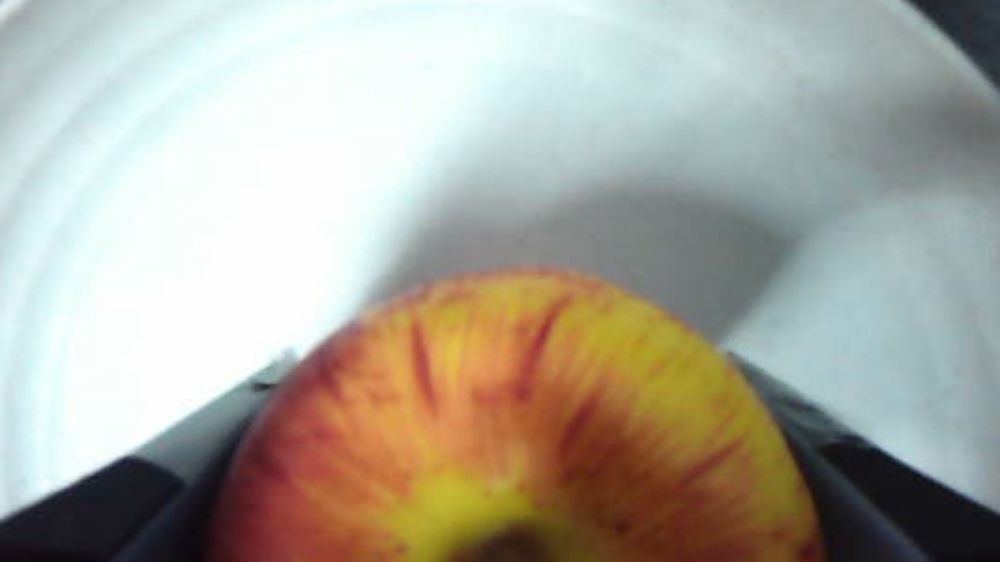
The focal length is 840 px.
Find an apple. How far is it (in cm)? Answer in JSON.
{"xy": [514, 463], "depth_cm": 8.3}
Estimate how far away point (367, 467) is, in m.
0.08
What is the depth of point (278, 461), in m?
0.09
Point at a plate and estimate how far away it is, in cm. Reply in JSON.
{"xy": [366, 126], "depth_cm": 14.5}
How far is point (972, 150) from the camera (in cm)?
11.9
